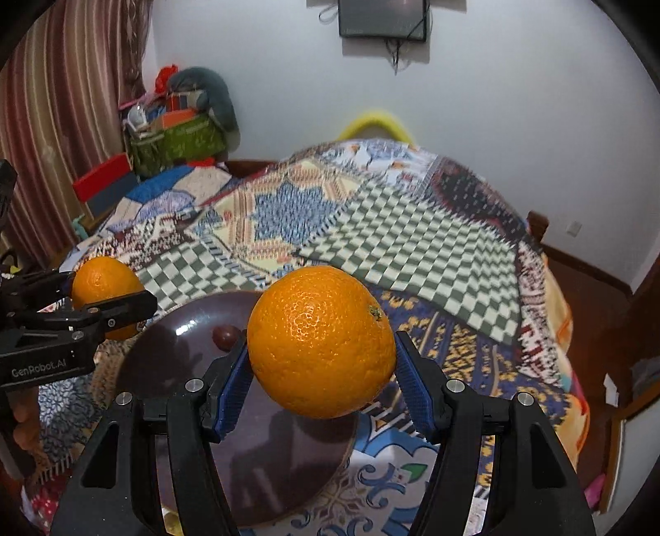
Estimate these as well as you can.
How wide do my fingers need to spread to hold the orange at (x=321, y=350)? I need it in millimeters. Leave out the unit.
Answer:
54
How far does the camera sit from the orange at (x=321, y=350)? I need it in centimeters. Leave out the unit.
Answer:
8.0
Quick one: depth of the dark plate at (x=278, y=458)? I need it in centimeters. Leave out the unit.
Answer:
13.1
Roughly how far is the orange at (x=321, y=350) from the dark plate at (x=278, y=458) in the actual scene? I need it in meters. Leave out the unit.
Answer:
0.111
